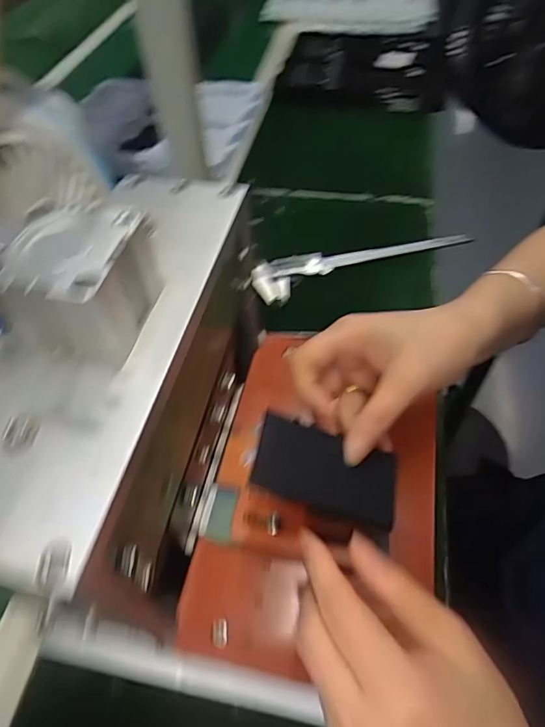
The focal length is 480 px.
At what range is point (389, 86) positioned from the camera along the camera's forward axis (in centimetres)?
91.5

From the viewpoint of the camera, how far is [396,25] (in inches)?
44.92

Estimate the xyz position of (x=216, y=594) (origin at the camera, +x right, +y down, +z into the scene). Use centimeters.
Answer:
(-3.2, 13.1, 27.1)

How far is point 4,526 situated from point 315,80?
3.285 ft

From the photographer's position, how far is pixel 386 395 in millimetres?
270

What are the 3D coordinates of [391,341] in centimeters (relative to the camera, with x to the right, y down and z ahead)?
(6.8, -1.3, 27.5)

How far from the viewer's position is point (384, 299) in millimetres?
599

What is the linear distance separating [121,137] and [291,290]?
1.564 ft

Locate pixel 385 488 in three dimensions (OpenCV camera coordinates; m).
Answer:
(0.066, 0.072, 0.277)

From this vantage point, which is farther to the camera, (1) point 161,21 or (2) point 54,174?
(1) point 161,21

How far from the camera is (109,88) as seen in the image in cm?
82.4

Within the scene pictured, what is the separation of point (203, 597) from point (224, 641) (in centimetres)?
2.5

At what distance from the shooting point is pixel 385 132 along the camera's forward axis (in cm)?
89.4

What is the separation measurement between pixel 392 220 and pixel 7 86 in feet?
1.63

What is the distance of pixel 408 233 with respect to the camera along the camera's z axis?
706mm

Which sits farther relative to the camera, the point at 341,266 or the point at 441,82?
the point at 441,82

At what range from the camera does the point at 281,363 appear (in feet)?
1.22

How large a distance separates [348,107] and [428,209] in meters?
0.36

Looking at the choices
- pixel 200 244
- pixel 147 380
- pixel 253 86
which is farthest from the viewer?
pixel 253 86

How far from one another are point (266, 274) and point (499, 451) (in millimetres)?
400

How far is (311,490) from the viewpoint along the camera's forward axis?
0.900ft

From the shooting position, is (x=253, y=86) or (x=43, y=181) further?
(x=253, y=86)

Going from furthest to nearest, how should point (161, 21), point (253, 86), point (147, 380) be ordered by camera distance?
point (253, 86)
point (161, 21)
point (147, 380)
